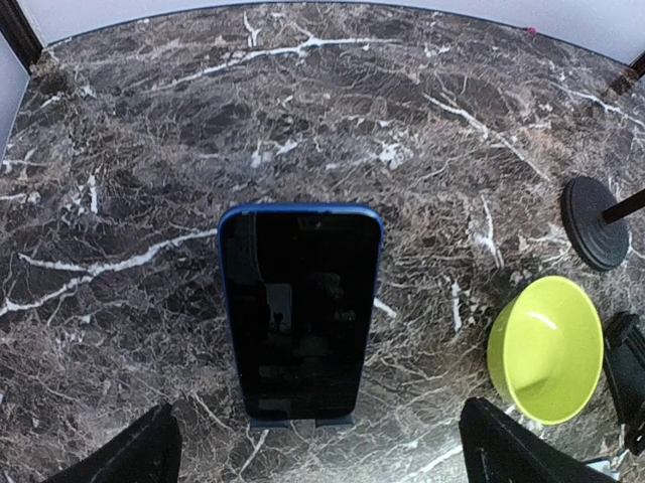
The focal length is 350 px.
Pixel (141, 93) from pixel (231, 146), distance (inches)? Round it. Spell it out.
five inches

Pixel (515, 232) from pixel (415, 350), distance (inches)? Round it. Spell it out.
six inches

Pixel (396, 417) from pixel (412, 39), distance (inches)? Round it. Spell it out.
sixteen inches

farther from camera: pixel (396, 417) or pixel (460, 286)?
pixel (460, 286)

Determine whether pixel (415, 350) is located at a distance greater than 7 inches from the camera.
yes

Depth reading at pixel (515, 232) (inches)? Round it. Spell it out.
eleven inches

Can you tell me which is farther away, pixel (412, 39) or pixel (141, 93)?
pixel (412, 39)

